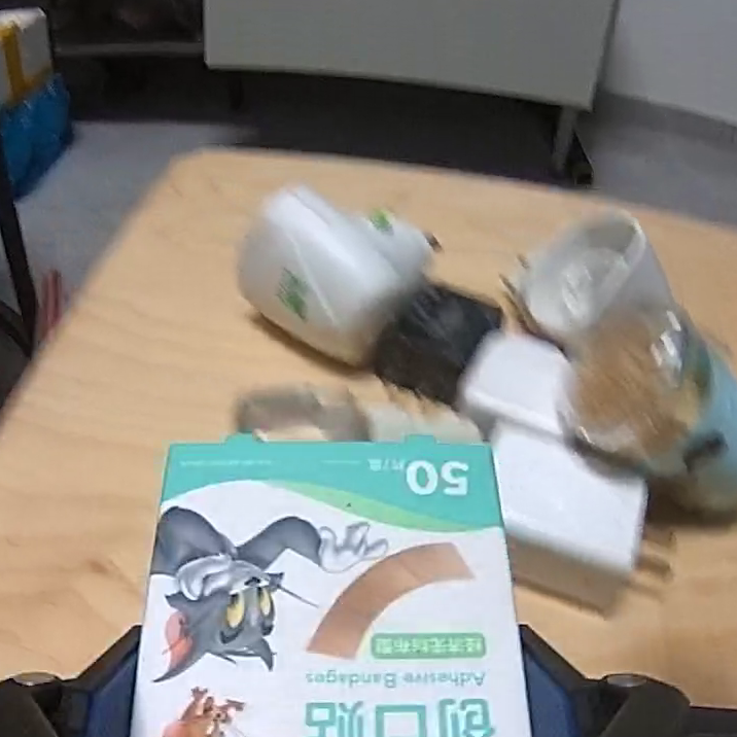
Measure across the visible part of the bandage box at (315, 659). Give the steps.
Physical size ~ 6.8 cm
Endpoints: (138, 659), (521, 659)
Size in pixels = 521 - 138 = 383 px
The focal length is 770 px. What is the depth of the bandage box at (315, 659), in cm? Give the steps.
Depth = focal length * physical size / size in pixels = 770 * 6.8 / 383 = 13.7 cm
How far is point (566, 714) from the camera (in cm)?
11.5
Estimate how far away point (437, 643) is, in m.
0.13
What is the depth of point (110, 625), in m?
0.21
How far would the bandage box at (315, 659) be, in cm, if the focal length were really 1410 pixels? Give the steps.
Depth = focal length * physical size / size in pixels = 1410 * 6.8 / 383 = 25.0 cm
